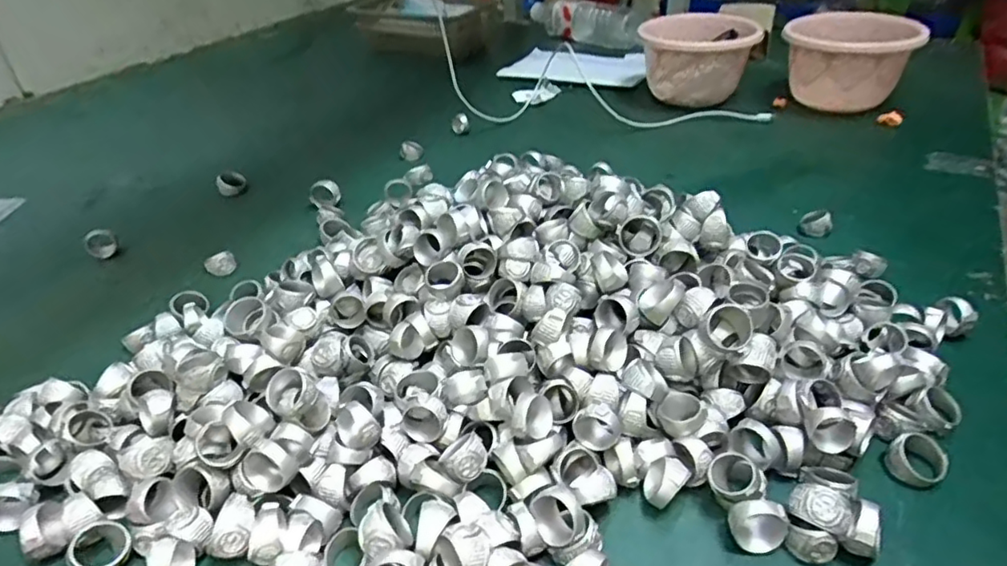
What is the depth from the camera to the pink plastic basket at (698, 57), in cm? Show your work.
Edge pixels: (637, 31), (763, 31)
Physical size across the view ≈ 17.1 cm
Size in the image = 763 − 637 = 126 px
Focal length ≈ 600 px
Distance = focal length × physical size ÷ size in the image = 600 × 17.1 ÷ 126 = 81.4 cm
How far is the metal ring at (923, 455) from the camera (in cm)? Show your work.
Edge pixels: (883, 460), (949, 460)
Physical size across the view ≈ 3.6 cm
Size in the image = 949 − 883 = 66 px
Distance = focal length × physical size ÷ size in the image = 600 × 3.6 ÷ 66 = 32.7 cm
